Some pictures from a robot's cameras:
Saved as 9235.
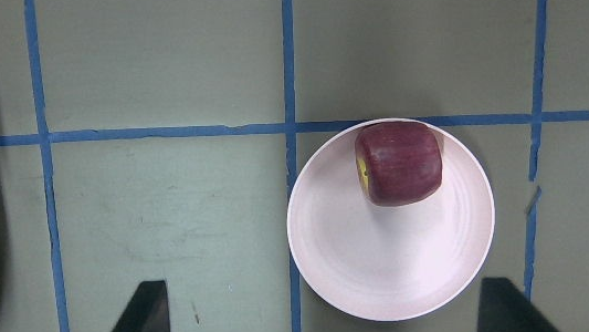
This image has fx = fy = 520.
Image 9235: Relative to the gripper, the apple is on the right.
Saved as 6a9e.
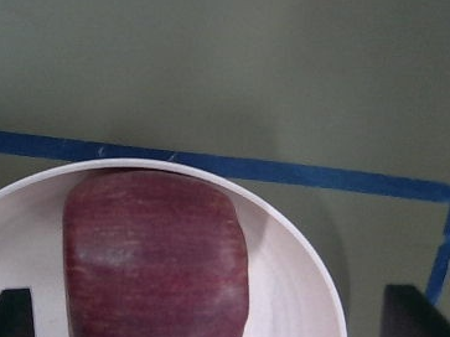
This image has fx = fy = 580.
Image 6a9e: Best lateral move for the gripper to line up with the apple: left.
